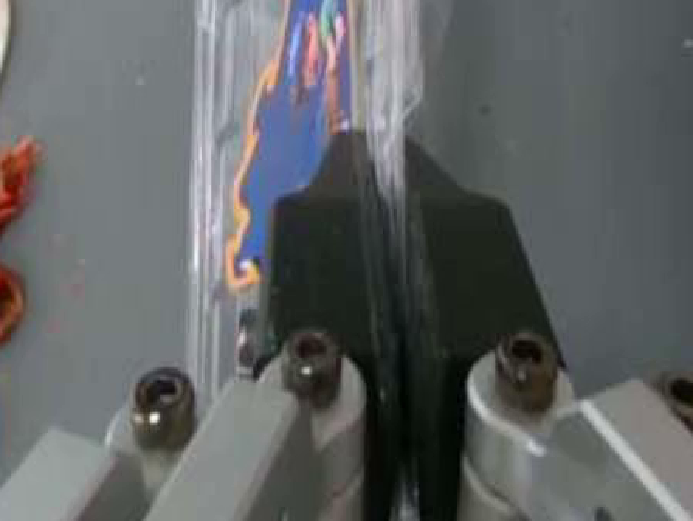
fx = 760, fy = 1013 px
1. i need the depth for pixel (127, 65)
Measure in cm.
38.3 cm
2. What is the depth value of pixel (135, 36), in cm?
39.0 cm
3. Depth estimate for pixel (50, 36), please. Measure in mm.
450 mm
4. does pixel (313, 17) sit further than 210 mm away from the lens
no
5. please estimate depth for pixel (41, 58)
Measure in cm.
44.8 cm
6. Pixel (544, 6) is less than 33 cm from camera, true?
yes
